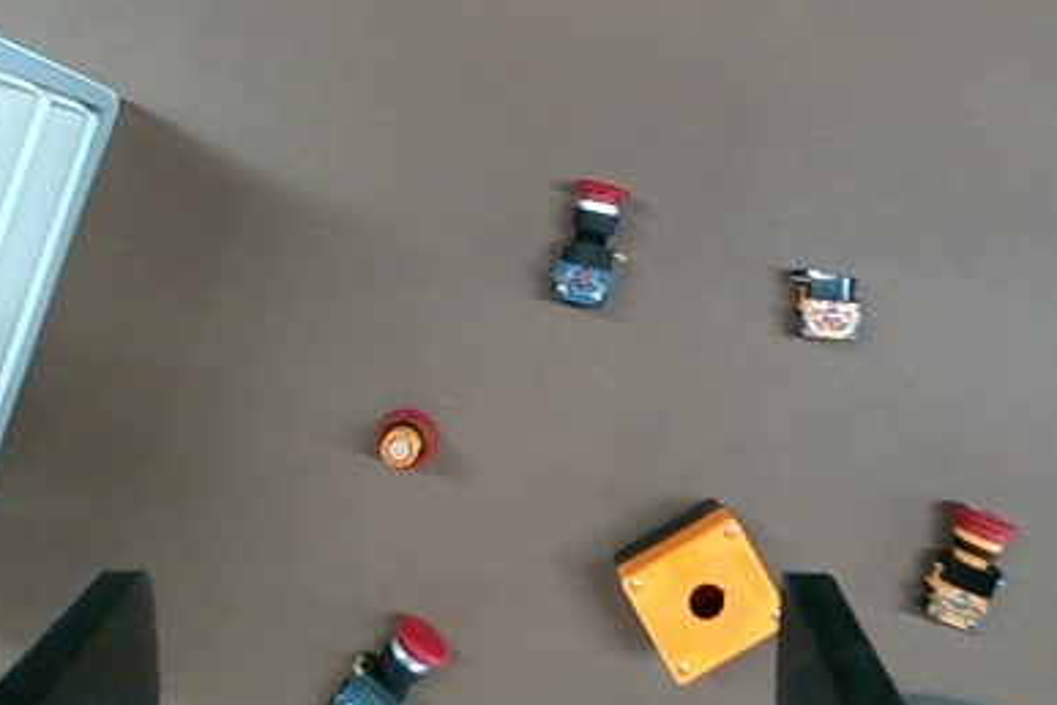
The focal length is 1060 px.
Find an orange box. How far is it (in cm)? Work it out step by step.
Location: (703, 597)
Endpoints: (665, 527), (738, 655)
Size in pixels = √((738 − 665)² + (655 − 527)²) = 147 px
Real size ≈ 8.4 cm
Depth = focal length × real size / size in pixels = 1060 × 8.4 / 147 = 60.6 cm
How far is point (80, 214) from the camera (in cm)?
68.2
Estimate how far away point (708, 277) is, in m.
0.69
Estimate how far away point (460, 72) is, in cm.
69.3
